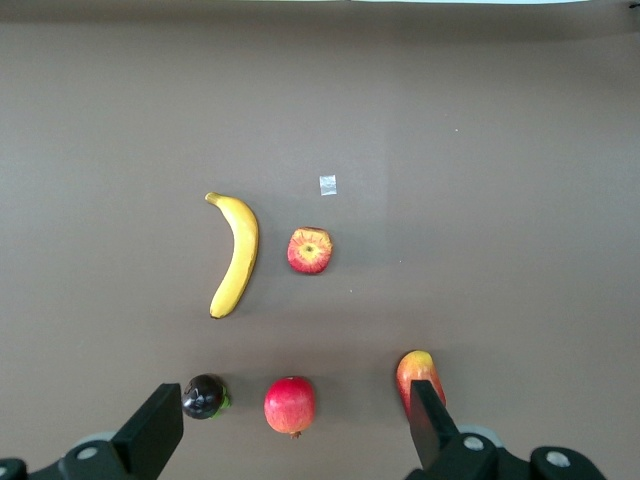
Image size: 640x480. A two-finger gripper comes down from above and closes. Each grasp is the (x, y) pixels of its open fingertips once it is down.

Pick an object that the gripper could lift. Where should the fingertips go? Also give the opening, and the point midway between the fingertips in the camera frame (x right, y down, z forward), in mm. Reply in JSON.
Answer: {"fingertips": [[188, 377], [225, 410]], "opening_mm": 75, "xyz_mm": [-177, 228, 587]}

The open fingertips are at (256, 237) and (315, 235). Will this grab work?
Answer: No

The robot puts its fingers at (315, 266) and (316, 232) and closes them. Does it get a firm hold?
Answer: No

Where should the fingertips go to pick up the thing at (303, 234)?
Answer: [[283, 249], [338, 249]]

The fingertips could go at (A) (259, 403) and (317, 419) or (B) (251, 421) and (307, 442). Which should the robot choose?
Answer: A

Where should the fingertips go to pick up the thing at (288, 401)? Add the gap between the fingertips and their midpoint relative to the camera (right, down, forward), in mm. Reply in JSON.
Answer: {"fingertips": [[260, 399], [320, 409]], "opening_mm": 90, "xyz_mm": [-48, 238, 574]}

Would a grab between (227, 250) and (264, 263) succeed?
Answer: Yes

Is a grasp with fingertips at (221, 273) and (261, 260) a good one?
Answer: Yes

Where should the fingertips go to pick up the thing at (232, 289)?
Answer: [[226, 256], [265, 256]]

